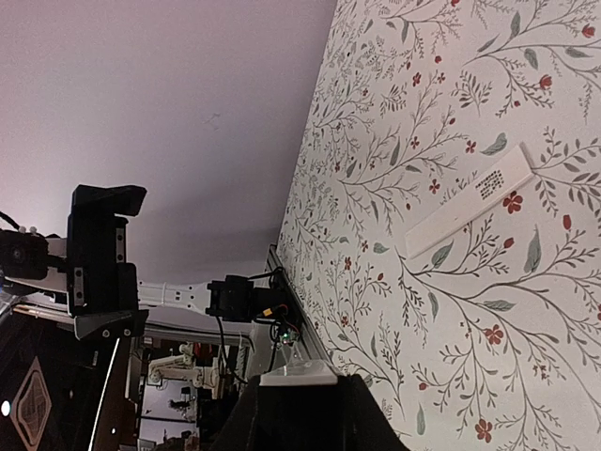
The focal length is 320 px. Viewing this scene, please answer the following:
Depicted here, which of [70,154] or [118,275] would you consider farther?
[70,154]

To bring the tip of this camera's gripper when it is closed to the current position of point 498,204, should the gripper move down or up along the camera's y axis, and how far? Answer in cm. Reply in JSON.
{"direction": "up", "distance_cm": 6.7}

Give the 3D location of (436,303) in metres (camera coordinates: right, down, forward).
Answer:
(0.117, 0.069, 0.257)

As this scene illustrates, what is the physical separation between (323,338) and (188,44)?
66.7cm

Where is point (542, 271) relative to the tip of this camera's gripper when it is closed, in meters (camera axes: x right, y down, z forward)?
(0.153, -0.022, 0.072)

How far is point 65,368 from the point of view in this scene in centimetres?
356.1

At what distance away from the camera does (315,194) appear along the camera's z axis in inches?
22.90

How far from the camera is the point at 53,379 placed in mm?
3325

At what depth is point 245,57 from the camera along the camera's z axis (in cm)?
66.4

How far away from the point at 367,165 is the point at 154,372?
1.367 metres

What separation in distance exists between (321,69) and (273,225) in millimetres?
390

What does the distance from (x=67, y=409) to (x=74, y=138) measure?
4.817 m

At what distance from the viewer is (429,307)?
264 millimetres

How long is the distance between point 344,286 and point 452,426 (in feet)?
0.795

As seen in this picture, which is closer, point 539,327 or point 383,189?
point 539,327

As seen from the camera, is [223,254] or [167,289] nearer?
[167,289]

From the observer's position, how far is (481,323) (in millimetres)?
206

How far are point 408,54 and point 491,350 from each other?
1.098ft

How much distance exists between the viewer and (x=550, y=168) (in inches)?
6.54

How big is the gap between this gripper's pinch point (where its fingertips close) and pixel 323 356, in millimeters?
381

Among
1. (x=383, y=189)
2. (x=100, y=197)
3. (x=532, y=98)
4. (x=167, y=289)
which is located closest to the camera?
(x=532, y=98)

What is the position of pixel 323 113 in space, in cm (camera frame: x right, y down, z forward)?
(4.2, -21.6, 60.2)

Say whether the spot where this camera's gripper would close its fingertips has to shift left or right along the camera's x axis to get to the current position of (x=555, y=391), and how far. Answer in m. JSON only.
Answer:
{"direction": "right", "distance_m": 0.153}

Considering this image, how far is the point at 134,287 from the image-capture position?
27.2cm

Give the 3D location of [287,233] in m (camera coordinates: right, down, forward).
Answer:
(-0.031, 0.021, 0.705)

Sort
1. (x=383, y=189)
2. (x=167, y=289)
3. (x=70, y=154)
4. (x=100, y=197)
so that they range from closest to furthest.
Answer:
(x=100, y=197) → (x=383, y=189) → (x=167, y=289) → (x=70, y=154)

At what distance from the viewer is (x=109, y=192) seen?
229mm
